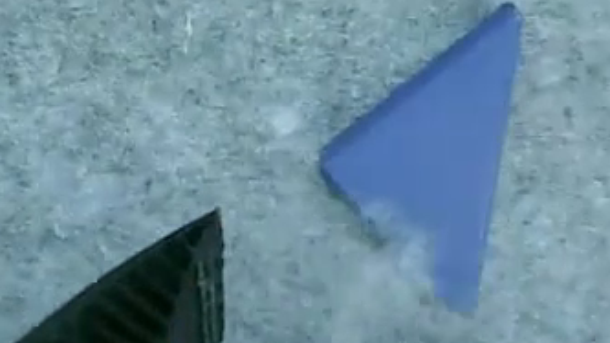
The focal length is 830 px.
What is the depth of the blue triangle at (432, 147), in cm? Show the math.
Physical size ≈ 3.2 cm
Edge pixels: (342, 131), (501, 160)
Size in the image = √((501 - 342)² + (160 - 131)²) = 162 px
Distance = focal length · physical size / size in the image = 830 · 3.2 / 162 = 16.4 cm
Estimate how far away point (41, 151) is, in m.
0.167
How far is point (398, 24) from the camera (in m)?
0.156
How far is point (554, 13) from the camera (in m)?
0.154
